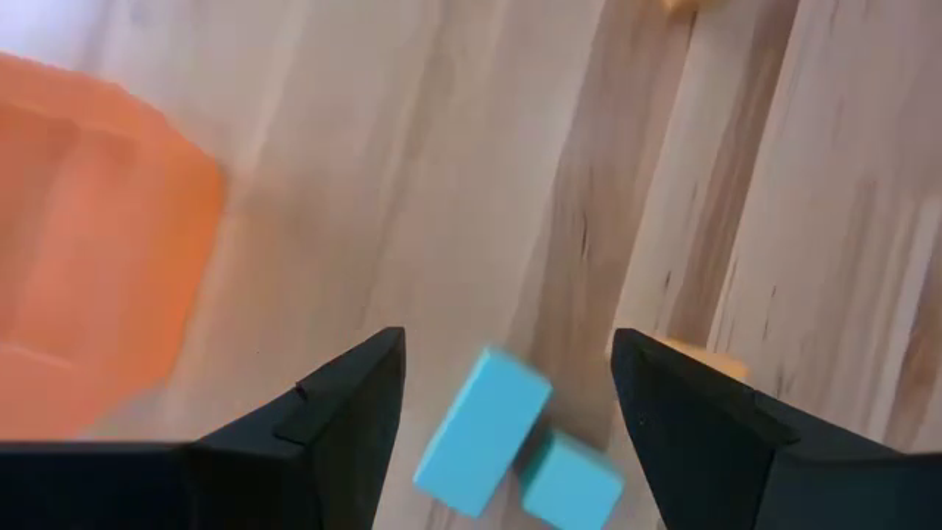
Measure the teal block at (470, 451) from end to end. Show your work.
Real span ≈ 6.2 cm
Edges: (442, 500), (522, 363)
Span in pixels = √((522 − 442)² + (500 − 363)²) = 159 px
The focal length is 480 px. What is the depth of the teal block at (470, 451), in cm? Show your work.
Depth = focal length × real span ÷ span in pixels = 480 × 6.2 ÷ 159 = 18.7 cm
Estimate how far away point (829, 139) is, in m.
0.218
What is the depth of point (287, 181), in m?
0.219
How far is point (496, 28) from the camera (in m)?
0.221
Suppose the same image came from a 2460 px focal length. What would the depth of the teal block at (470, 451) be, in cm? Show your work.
Depth = focal length × real span ÷ span in pixels = 2460 × 6.2 ÷ 159 = 95.9 cm
